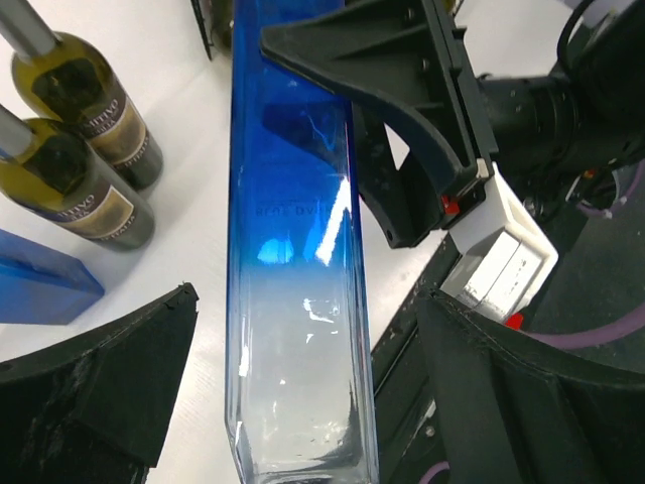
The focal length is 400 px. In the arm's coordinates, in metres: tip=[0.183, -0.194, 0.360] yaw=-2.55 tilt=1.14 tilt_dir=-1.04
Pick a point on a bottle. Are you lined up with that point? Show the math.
Bottle: at (52, 173)
Spot straight below the gripper: (305, 300)
Gap right in the picture ≈ -0.180 m
Gap up in the picture ≈ 0.108 m
Picture right, in the arm's axes = (cos(yaw), sin(yaw)) = (cos(-2.55), sin(-2.55)) = (-0.830, -0.558)
Picture up, in the arm's axes = (-sin(yaw), cos(yaw)) = (0.558, -0.830)
Move = gap right * picture right + gap up * picture up = -0.180 * (-0.830, -0.558) + 0.108 * (0.558, -0.830) = (0.210, 0.011) m
Goal = tip + move = (0.183, -0.194) + (0.210, 0.011) = (0.393, -0.183) m
Length of the move = sqrt(0.210^2 + 0.011^2) = 0.210 m
Lined up (within 0.02 m)? 0.210 >= 0.02, so no
